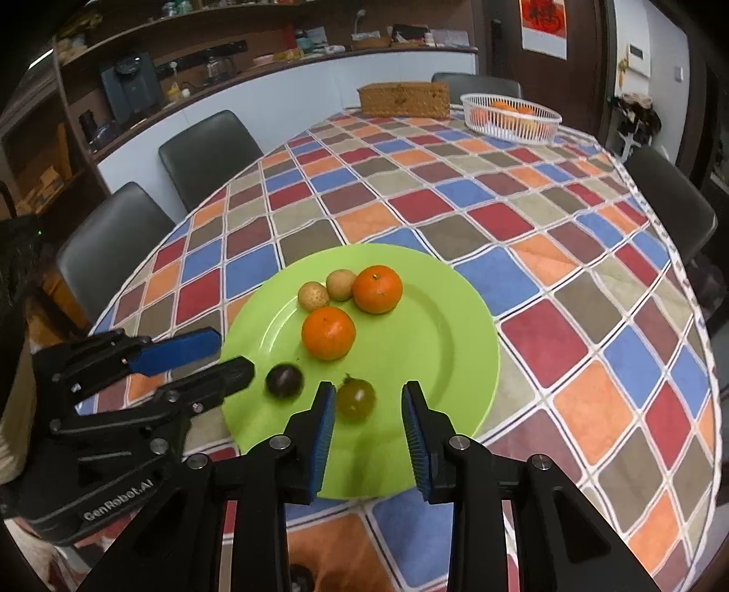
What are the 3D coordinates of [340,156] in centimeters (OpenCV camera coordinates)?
(-5.6, -31.2, 49.3)

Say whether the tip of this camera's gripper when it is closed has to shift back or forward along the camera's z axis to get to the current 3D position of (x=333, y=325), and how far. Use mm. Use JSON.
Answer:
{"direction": "forward", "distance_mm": 72}

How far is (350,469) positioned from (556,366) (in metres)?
0.178

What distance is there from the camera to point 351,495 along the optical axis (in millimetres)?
142

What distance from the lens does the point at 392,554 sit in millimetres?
130

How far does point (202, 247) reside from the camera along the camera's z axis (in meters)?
0.369

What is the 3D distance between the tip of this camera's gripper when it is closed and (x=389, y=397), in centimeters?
7.1

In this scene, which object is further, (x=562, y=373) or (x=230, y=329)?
(x=230, y=329)

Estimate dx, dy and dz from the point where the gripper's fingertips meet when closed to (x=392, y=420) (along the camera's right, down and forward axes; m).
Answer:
(0.015, 0.037, 0.055)

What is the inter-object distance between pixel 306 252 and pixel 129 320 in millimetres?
291

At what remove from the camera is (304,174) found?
18.18 inches

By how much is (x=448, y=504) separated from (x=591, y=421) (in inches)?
5.10

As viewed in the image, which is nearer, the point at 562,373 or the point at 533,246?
the point at 562,373

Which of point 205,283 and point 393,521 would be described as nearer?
point 393,521

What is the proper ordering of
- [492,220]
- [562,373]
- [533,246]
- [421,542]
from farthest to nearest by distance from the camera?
[492,220] > [533,246] > [562,373] > [421,542]

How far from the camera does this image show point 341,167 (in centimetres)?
45.4

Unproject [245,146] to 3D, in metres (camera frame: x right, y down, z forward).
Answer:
(-0.488, -0.664, 0.892)

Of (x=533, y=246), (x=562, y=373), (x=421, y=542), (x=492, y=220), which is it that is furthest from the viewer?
(x=492, y=220)

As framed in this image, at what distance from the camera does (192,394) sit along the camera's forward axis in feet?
0.340

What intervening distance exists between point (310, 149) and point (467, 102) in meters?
0.388

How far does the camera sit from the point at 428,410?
0.322 feet

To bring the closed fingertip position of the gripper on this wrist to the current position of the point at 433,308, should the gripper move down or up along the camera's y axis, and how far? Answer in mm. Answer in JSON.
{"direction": "up", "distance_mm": 41}

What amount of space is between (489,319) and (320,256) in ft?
0.554

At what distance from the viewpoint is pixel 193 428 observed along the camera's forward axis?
0.198m

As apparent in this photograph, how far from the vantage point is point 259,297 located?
25.2cm

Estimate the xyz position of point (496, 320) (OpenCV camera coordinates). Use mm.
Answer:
(111, 6, 227)

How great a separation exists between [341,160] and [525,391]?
1.614ft
